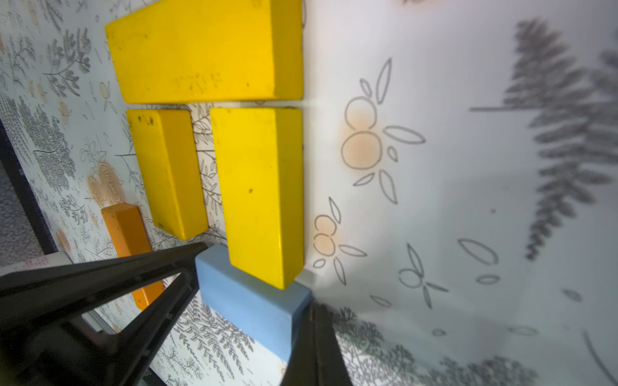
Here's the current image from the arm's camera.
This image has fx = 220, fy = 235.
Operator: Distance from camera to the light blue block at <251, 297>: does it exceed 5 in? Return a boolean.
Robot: False
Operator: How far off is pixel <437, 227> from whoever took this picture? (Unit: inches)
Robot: Approximately 2.5 in.
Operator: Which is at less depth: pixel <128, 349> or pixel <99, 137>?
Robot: Going with pixel <128, 349>.
